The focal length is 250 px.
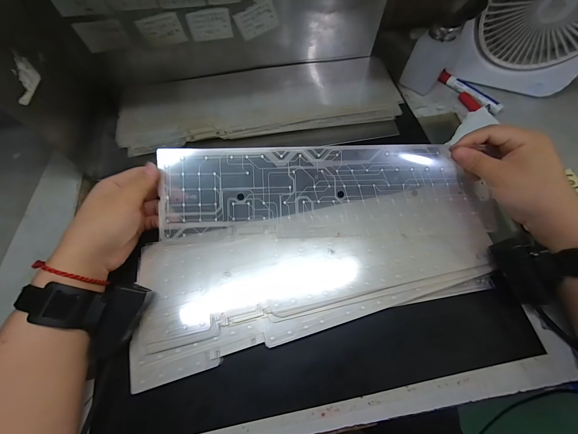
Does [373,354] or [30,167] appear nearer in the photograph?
[373,354]

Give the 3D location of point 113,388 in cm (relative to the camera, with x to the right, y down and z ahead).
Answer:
(-17.6, 17.2, 25.5)

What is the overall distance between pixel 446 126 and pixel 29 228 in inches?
25.19

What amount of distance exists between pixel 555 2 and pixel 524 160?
0.858 ft

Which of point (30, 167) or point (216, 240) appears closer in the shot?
point (216, 240)

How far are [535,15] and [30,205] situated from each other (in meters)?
0.768

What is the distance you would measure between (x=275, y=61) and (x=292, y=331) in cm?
42.4

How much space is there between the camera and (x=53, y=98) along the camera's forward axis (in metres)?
0.324

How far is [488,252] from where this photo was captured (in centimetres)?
30.5

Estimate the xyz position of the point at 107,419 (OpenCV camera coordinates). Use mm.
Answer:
(-178, 198, 249)

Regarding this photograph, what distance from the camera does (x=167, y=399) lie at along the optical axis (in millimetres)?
257

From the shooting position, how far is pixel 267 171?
31.4 centimetres

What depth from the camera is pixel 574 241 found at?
252 mm

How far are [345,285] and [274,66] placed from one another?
38.5 centimetres

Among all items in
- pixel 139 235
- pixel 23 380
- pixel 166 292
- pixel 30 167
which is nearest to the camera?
pixel 23 380

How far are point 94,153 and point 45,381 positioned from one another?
0.301m

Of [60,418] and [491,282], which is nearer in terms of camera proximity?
[60,418]

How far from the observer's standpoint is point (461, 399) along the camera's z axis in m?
0.259

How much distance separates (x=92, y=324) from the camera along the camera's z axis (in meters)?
0.251

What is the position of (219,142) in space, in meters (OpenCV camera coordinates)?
(-0.109, -0.117, 0.400)

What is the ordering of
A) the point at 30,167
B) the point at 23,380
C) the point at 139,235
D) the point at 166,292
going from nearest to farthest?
the point at 23,380 < the point at 166,292 < the point at 139,235 < the point at 30,167

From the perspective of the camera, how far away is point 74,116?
0.355 m

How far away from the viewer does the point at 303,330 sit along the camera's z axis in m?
0.276
